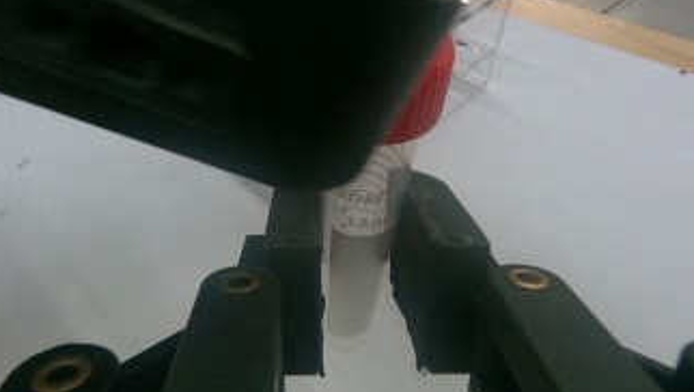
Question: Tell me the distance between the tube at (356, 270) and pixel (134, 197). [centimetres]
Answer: 19.5 centimetres.

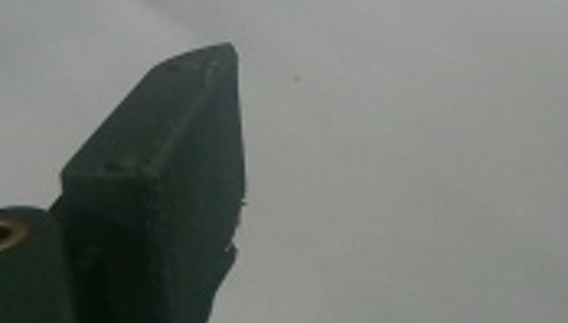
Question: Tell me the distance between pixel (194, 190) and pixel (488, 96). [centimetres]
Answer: 14.7 centimetres.

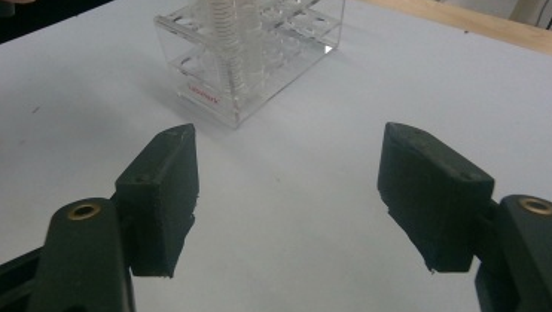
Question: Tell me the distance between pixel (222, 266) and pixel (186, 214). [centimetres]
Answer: 11.3 centimetres.

